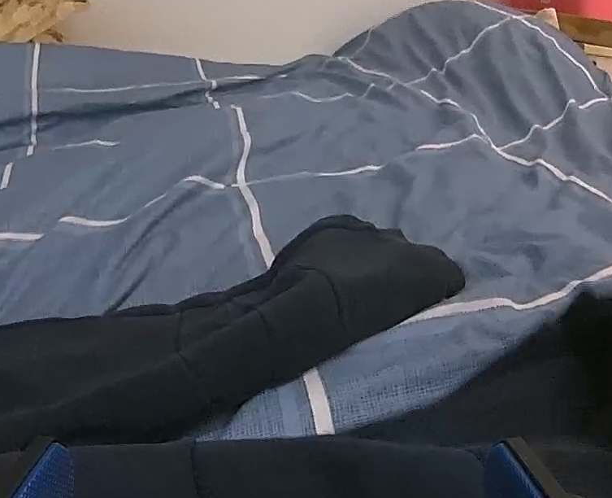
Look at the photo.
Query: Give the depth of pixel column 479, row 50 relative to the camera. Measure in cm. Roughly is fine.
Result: 85cm
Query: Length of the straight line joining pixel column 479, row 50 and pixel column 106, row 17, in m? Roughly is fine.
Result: 0.83m
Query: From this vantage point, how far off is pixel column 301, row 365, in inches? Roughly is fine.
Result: 10in
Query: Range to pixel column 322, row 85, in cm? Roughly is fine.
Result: 89cm
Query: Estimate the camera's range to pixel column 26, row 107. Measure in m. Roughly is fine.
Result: 0.72m
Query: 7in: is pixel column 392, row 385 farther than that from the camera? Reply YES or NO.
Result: YES
